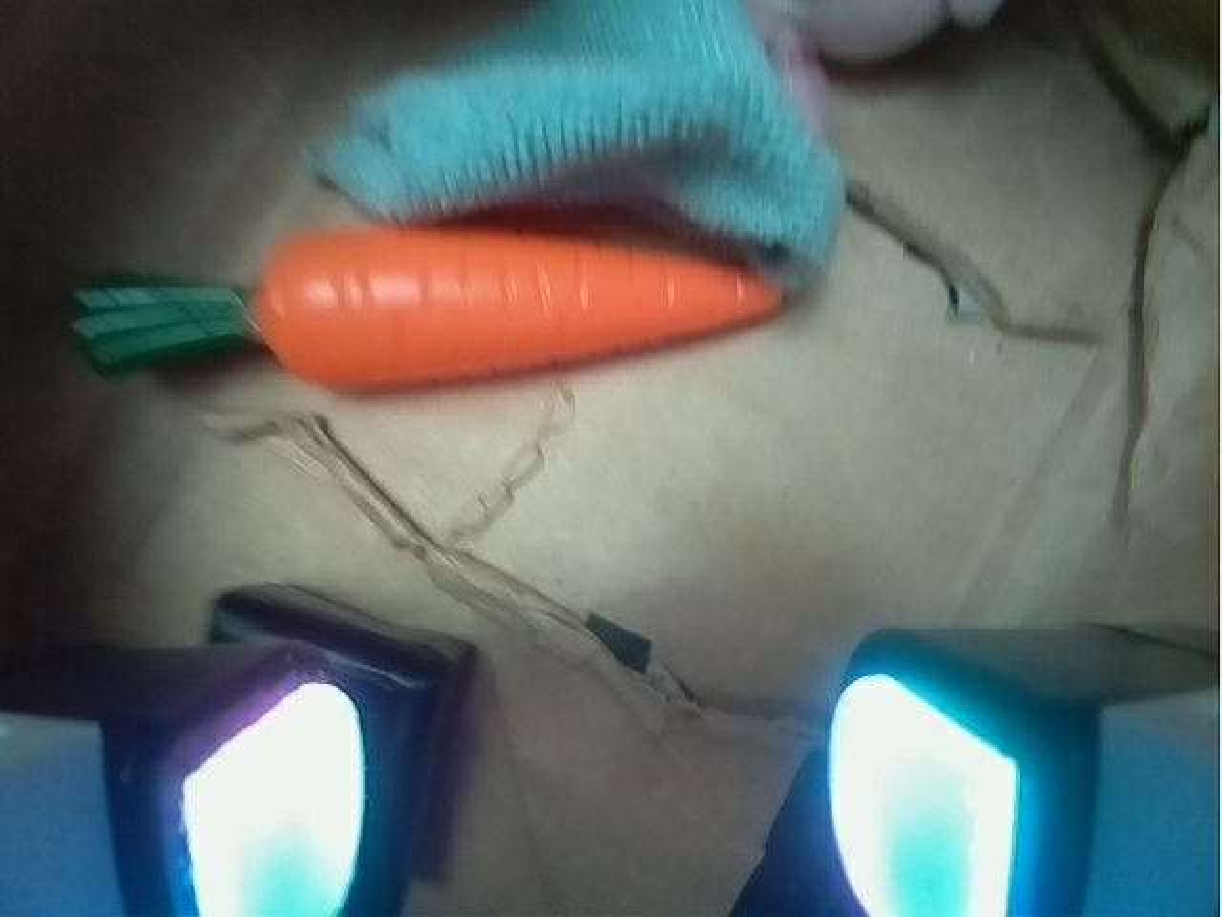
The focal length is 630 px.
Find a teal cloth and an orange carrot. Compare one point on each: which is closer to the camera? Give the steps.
Teal cloth: pixel (652, 106), depth ≈ 8.1 cm
Orange carrot: pixel (354, 306), depth ≈ 10.7 cm
Comparison: 8.1 < 10.7
Closer: teal cloth
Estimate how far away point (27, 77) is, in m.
0.091
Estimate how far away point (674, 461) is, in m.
0.127
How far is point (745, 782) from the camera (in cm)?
12.0
